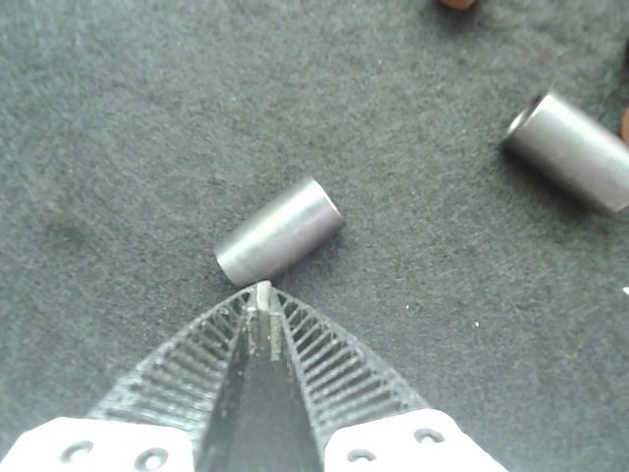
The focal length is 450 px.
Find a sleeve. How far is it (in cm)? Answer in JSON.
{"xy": [280, 231], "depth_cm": 14.0}
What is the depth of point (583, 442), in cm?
15.1
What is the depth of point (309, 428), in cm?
8.6
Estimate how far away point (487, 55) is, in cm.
14.8
